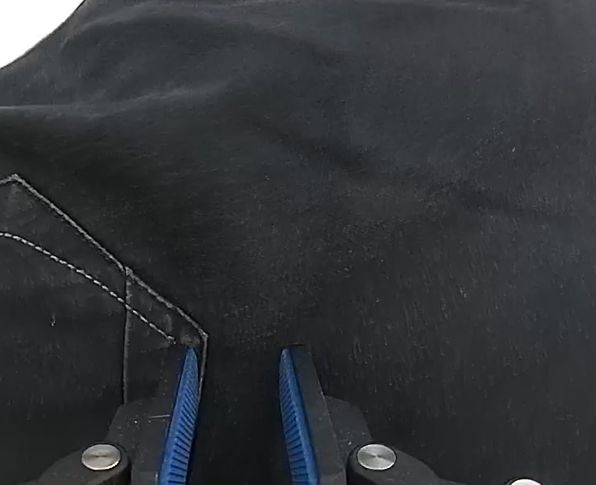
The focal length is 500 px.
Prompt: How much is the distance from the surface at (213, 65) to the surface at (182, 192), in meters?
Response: 0.05 m.

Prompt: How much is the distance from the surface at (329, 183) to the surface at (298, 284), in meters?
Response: 0.03 m.

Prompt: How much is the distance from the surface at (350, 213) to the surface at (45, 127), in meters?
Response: 0.10 m.

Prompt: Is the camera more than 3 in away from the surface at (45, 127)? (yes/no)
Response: Yes.

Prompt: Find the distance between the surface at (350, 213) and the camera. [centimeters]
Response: 15 cm.

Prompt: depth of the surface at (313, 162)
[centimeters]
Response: 15 cm.

